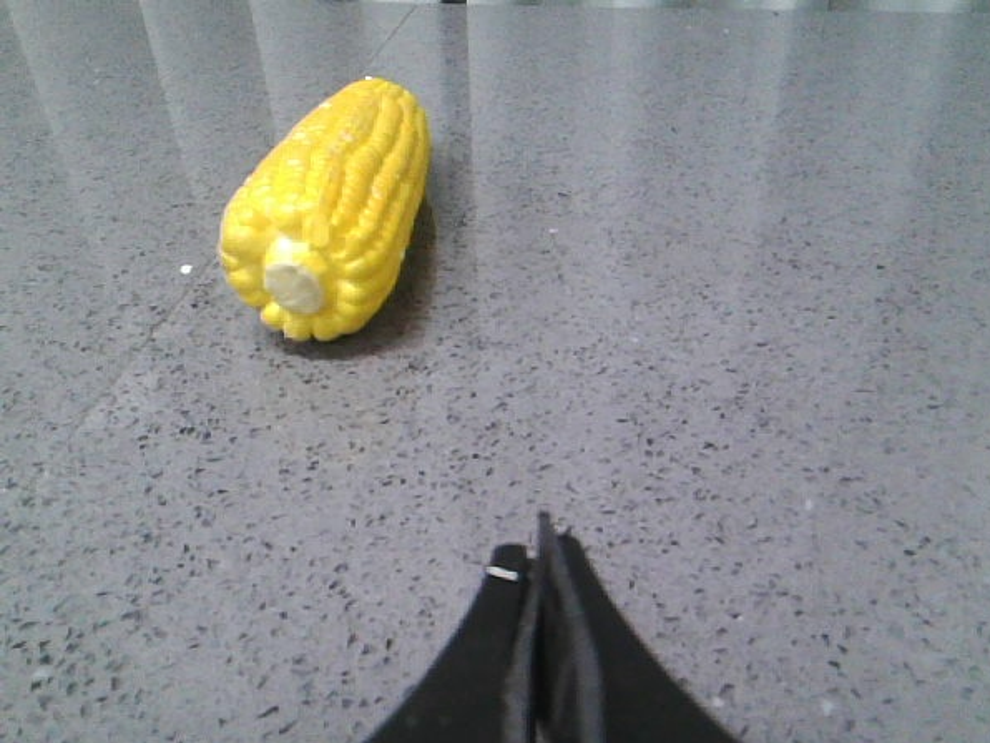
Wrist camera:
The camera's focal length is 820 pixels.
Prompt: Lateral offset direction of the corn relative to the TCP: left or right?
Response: left

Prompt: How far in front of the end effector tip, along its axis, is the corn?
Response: about 124 mm

